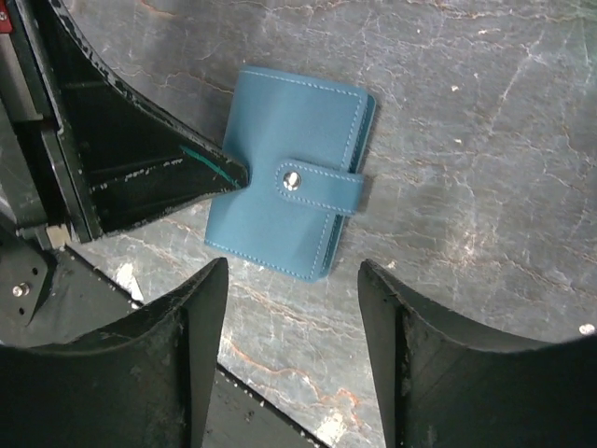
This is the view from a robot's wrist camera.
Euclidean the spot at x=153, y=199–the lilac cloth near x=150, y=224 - Not visible.
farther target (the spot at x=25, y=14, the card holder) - The card holder.
